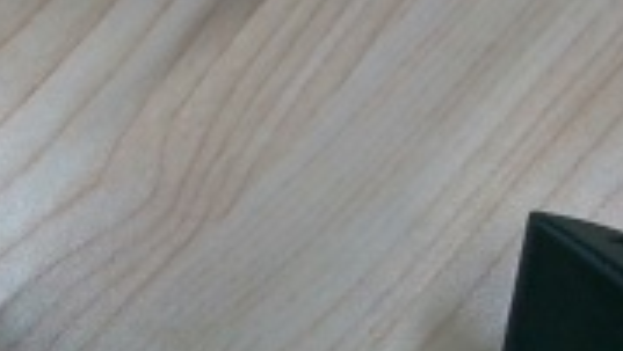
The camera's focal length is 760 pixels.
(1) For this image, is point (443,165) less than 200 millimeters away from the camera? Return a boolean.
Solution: true
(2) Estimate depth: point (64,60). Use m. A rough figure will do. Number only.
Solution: 0.12
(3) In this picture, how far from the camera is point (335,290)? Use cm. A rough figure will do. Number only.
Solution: 11
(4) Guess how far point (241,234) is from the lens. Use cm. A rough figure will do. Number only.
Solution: 11
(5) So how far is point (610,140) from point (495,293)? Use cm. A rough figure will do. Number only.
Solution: 3
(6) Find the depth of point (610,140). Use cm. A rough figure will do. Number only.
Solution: 13
